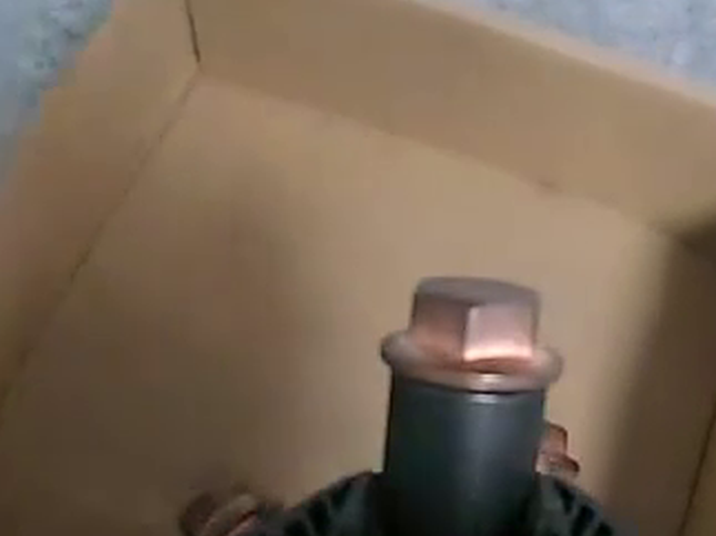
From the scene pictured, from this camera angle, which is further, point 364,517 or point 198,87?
point 198,87

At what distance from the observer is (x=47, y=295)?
230 mm

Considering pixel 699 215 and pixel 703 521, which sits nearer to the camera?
pixel 703 521

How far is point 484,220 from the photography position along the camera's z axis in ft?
0.811

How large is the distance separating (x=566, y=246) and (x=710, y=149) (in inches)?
1.80

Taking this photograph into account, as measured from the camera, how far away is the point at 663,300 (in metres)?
0.236

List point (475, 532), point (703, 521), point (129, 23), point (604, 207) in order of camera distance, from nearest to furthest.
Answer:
point (475, 532) → point (703, 521) → point (129, 23) → point (604, 207)

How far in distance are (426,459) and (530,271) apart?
0.439ft

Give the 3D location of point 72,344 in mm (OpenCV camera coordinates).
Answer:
(-63, 17, 234)

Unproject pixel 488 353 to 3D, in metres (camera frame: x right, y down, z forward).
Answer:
(0.015, 0.010, 0.112)

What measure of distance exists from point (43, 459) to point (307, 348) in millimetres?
59

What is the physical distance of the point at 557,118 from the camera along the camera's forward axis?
0.225 metres

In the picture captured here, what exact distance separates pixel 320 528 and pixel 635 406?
0.426ft

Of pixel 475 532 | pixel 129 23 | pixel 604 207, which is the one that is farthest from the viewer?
pixel 604 207

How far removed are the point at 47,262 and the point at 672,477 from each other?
0.470ft

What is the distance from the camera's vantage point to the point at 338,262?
24.3 cm

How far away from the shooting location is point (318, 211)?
0.249 meters

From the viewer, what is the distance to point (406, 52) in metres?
0.228

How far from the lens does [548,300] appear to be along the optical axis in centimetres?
23.7

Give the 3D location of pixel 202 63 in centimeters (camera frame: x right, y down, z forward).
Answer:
(-3.8, -5.1, 25.9)

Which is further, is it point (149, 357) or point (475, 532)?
point (149, 357)

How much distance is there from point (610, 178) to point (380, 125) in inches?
2.37

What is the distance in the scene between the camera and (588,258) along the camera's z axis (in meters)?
0.242
